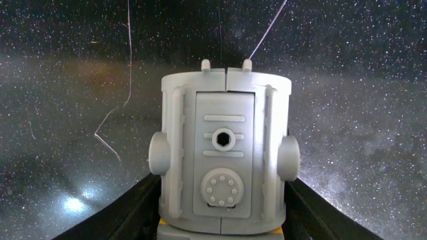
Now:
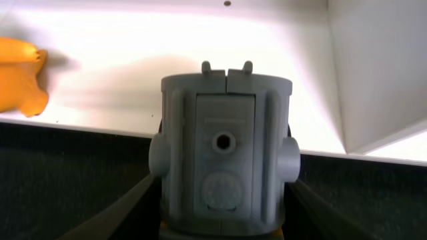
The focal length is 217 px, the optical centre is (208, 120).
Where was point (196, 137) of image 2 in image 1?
moved
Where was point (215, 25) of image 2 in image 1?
out of view
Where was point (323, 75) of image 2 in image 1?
out of view
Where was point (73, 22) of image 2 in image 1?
out of view
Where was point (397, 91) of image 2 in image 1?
out of view
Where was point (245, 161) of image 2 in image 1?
moved
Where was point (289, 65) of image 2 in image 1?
out of view
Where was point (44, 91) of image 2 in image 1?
out of view
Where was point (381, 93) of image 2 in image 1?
out of view
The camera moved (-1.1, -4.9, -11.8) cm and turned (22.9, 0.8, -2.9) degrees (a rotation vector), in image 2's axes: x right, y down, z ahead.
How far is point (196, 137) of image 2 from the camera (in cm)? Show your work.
In image 1: it moved, so can't triangulate
Depth by eye ~ 6.7 cm
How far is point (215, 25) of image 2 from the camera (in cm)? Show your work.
In image 1: out of view, so can't triangulate
Depth by eye ~ 22.9 cm
